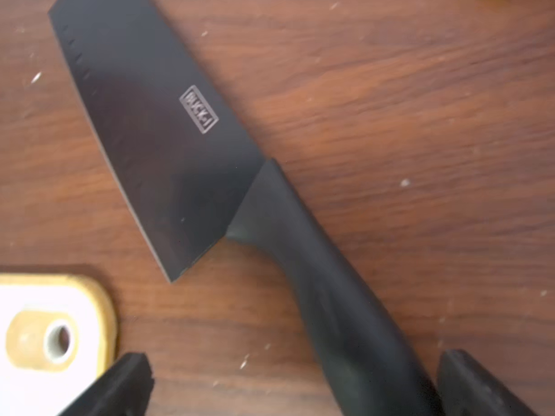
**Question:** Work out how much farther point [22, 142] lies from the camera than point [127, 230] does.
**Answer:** 2.6 cm

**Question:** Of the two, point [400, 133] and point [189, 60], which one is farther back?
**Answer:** point [189, 60]

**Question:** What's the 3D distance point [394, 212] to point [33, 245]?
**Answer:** 18.2 cm

